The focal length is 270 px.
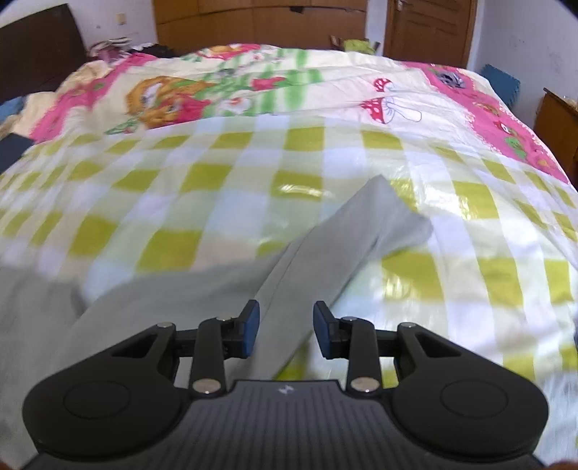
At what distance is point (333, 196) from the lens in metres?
0.282

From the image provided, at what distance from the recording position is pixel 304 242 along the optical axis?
0.199 m

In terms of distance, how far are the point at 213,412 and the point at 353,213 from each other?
0.198 m

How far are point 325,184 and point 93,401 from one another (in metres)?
0.286

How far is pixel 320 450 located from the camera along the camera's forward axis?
0.038 metres

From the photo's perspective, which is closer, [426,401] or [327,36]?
[426,401]

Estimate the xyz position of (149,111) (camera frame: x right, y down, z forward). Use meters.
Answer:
(-0.295, -0.285, 0.481)

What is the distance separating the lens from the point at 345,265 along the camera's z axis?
0.649 feet

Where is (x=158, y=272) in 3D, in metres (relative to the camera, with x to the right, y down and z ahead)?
(-0.109, 0.026, 0.213)

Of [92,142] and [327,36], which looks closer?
[92,142]

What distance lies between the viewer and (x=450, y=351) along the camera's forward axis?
67 millimetres

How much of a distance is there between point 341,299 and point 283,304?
49 mm

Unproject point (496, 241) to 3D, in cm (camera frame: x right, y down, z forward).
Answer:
(23.1, -0.1, 22.7)

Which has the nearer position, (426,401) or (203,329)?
(426,401)

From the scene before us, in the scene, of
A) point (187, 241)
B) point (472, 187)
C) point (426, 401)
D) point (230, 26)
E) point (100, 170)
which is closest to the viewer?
point (426, 401)

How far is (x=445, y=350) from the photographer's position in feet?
0.225

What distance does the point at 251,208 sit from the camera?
0.881 ft

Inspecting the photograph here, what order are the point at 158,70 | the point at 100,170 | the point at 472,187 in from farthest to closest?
the point at 158,70
the point at 100,170
the point at 472,187

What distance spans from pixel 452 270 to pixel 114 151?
52.1cm

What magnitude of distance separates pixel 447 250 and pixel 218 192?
0.245 metres

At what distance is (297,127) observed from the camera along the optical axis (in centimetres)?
38.4

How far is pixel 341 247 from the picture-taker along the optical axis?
0.201m

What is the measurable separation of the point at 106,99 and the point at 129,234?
69.8cm
